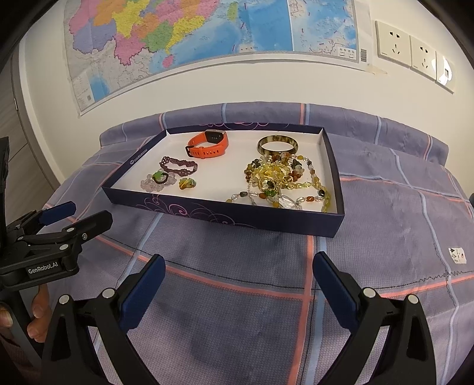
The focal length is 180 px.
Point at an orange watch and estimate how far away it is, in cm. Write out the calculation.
Location: (214, 136)
Edge pixels: (185, 147), (227, 140)
Size in the image = sqrt((227 - 185)^2 + (147 - 140)^2) = 43 px
Physical size ≈ 6.6 cm
Distance from the camera = focal length * physical size / size in the image = 180 * 6.6 / 43 = 27.6 cm
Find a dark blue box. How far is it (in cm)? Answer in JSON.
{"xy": [259, 217], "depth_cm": 15.3}
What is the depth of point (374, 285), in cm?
10.6
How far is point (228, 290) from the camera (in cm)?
12.9
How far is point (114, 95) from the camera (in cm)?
38.6
